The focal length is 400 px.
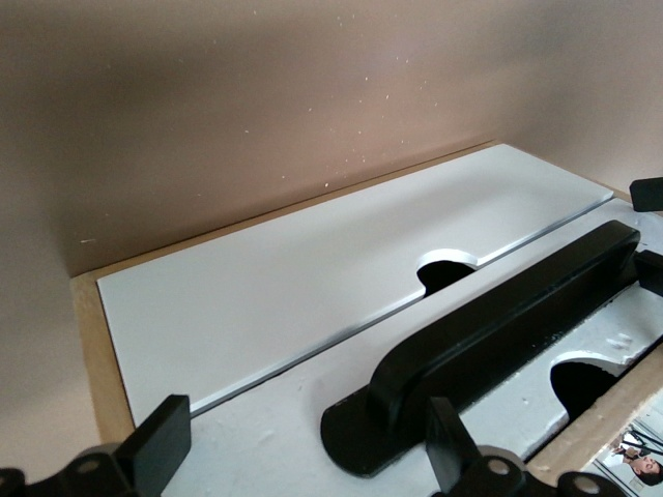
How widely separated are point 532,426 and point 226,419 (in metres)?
0.12

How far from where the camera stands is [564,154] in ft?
1.50

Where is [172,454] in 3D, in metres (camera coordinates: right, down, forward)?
(-0.055, 0.069, 0.136)

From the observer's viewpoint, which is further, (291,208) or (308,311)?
(291,208)

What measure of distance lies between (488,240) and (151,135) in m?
0.20

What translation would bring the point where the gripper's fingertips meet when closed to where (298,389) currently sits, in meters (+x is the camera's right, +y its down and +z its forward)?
(-0.005, -0.004, 0.008)

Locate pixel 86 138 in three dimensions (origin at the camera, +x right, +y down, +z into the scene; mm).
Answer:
(-115, -53, 185)

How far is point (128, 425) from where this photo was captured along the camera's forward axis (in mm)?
161

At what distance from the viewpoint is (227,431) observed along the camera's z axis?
0.517ft

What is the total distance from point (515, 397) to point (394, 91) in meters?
0.20

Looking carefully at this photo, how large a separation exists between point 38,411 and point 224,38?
24.3 cm

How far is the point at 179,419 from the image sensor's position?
5.61 inches

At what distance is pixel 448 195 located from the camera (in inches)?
11.44

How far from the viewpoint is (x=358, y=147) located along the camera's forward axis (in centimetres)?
28.0

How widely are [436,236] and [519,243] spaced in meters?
0.05

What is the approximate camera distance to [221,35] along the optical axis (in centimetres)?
19.3

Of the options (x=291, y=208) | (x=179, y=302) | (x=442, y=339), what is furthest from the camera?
(x=291, y=208)

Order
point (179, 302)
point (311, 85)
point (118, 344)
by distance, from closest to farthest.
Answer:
1. point (118, 344)
2. point (179, 302)
3. point (311, 85)

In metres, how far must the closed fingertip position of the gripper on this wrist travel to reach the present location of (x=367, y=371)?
0.03

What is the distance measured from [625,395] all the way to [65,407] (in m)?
0.31

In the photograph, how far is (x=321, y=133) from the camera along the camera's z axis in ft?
0.84

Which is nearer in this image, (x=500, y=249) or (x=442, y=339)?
(x=442, y=339)

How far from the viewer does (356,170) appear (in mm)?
291

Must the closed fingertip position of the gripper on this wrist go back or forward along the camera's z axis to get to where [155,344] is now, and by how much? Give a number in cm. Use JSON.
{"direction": "forward", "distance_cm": 2.4}

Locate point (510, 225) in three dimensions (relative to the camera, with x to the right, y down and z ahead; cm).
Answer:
(11.5, -1.8, 26.1)

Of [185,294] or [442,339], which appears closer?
[442,339]

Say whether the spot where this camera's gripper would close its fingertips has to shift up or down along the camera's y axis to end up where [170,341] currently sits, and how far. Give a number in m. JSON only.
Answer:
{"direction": "up", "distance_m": 0.020}
